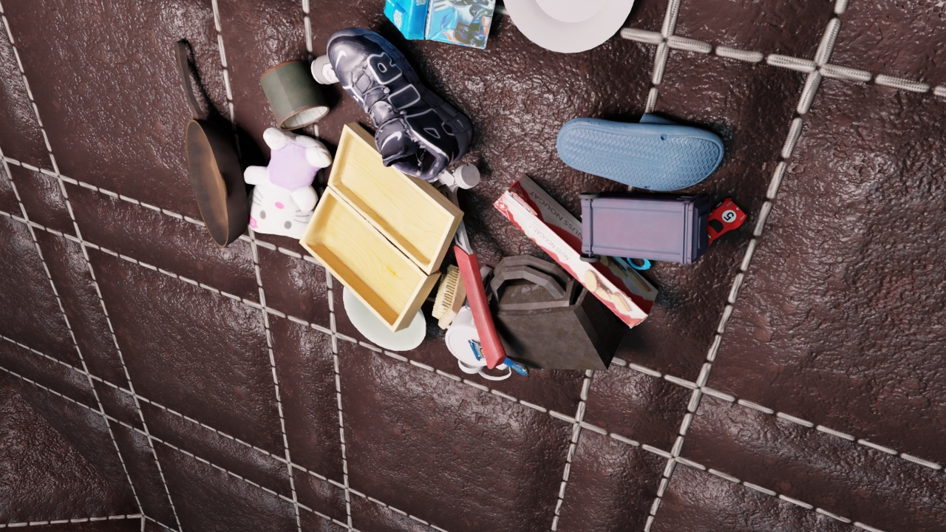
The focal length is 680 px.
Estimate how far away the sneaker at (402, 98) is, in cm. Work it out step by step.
Opposite edges: (327, 44), (450, 164)
Physical size across the line of sight ≈ 24.1 cm
Size in pixels = √((450 − 327)² + (164 − 44)²) = 172 px
Distance = focal length × physical size ÷ size in pixels = 680 × 24.1 ÷ 172 = 95.3 cm
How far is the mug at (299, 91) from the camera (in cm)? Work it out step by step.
Opposite edges: (281, 63), (307, 125)
Physical size across the line of sight ≈ 10.7 cm
Size in pixels = √((307 − 281)² + (125 − 63)²) = 67 px
Distance = focal length × physical size ÷ size in pixels = 680 × 10.7 ÷ 67 = 108.6 cm
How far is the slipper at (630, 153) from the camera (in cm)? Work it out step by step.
Opposite edges: (559, 130), (719, 165)
Physical size across the line of sight ≈ 21.7 cm
Size in pixels = √((719 − 559)² + (165 − 130)²) = 164 px
Distance = focal length × physical size ÷ size in pixels = 680 × 21.7 ÷ 164 = 90.0 cm
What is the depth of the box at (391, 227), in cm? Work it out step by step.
Opposite edges: (347, 124), (398, 330)
Physical size across the line of sight ≈ 34.7 cm
Size in pixels = √((398 − 347)² + (330 − 124)²) = 212 px
Distance = focal length × physical size ÷ size in pixels = 680 × 34.7 ÷ 212 = 111.3 cm
